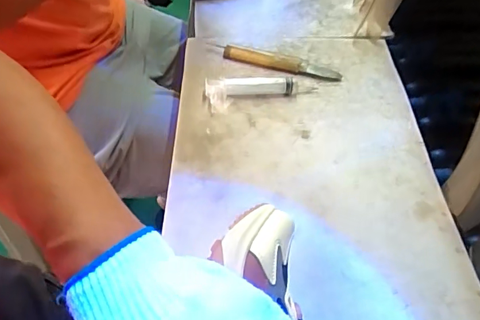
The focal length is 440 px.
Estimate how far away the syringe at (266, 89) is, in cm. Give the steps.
Endpoints: (205, 99), (315, 86)
Physical span ≈ 14.3 cm
Span in the image = √((315 − 205)² + (99 − 86)²) = 111 px
Distance = focal length × physical span / span in the image = 440 × 14.3 / 111 = 56.7 cm
